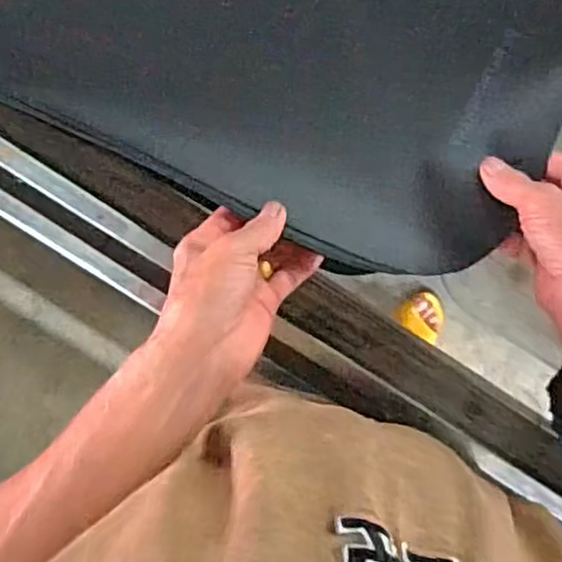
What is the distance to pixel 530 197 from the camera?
1.336ft

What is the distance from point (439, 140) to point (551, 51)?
4.18 inches

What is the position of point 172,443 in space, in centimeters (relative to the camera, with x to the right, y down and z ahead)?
(-5.5, 7.8, 36.1)

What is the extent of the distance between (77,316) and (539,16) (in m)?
0.975

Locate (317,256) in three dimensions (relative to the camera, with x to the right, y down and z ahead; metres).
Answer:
(0.025, -0.021, 0.442)

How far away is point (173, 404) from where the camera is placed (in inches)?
14.06

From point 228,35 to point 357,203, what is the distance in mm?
152

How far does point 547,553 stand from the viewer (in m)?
0.350

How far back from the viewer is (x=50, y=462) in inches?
13.89

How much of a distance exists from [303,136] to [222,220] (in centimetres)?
8.6

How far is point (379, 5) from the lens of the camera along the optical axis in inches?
17.88

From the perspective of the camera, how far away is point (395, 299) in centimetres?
118.6

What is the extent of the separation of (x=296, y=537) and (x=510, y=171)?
278 mm

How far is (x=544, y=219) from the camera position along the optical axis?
39.5 centimetres

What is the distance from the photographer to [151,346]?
14.20 inches

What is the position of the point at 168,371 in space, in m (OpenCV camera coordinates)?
(-0.058, 0.042, 0.357)

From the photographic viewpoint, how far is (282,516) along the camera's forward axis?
0.285 metres
